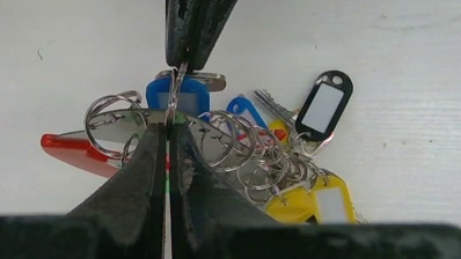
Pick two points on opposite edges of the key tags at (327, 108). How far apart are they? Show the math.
Actual span ≈ 2.2 cm
Edges: (307, 98), (341, 115)
Span in pixels = sqrt((341 - 307)^2 + (115 - 98)^2) = 38 px
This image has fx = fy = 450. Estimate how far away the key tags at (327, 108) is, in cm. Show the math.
Distance from the camera = focal length * actual span / span in pixels = 450 * 2.2 / 38 = 26.1 cm
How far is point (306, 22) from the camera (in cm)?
29.3
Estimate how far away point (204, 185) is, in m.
0.093
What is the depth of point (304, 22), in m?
0.294
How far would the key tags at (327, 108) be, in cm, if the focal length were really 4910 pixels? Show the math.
Distance from the camera = focal length * actual span / span in pixels = 4910 * 2.2 / 38 = 284.3 cm
